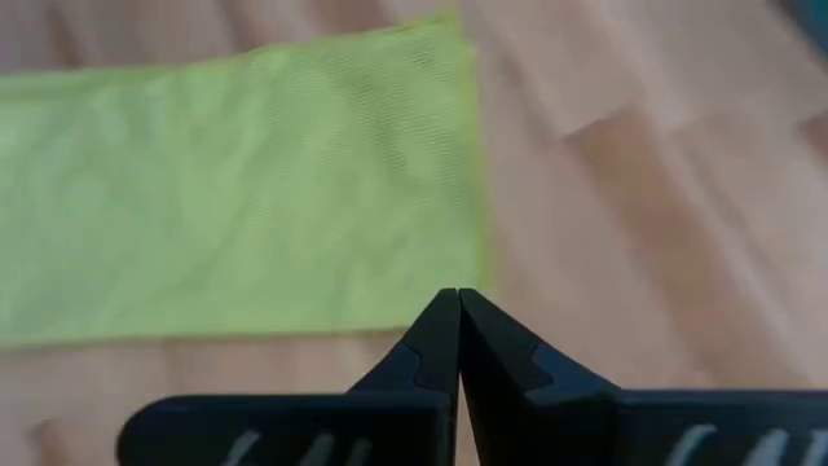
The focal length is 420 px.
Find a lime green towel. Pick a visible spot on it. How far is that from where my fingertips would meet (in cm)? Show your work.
Where the fingertips would meet: pixel (460, 307), depth ≈ 10.9 cm
Lime green towel: pixel (239, 193), depth ≈ 22.0 cm
Ahead = object depth − fingertip depth = 22.0 − 10.9 = 11.1 cm
Right of the fingertips ≈ -10.5 cm
Down from the fingertips ≈ -4.1 cm
Distance = √(ahead² + right² + down²) = √(11.1² + (-10.5)² + (-4.1)²) = 15.8 cm
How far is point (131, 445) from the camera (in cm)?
3.6
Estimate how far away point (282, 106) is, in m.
0.225
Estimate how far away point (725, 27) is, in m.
0.199
